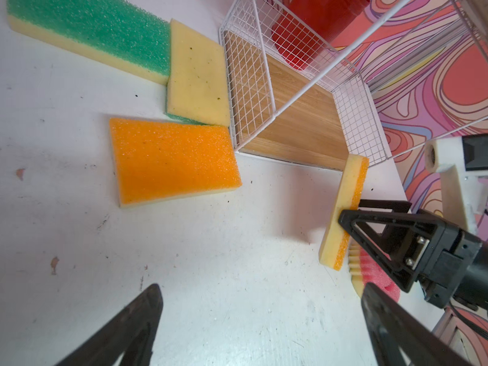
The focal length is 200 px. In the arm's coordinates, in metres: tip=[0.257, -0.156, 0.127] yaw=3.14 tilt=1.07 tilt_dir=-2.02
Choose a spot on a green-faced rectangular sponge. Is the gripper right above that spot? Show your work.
Green-faced rectangular sponge: at (94, 28)
Spot straight below the gripper: (174, 292)
Gap right in the picture ≈ -0.112 m
Gap up in the picture ≈ 0.200 m
Picture right, in the arm's axes = (cos(yaw), sin(yaw)) = (cos(3.14), sin(3.14)) = (-1.000, 0.002)
Picture up, in the arm's axes = (-sin(yaw), cos(yaw)) = (-0.002, -1.000)
Move = gap right · picture right + gap up · picture up = -0.112 · (-1.000, 0.002) + 0.200 · (-0.002, -1.000) = (0.112, -0.200) m
Goal = tip + move = (0.257, -0.156) + (0.112, -0.200) = (0.369, -0.356) m
Distance to move = √(0.112² + (-0.200)²) = 0.229 m
Lined up (within 0.02 m)? 0.229 ≥ 0.02, so no
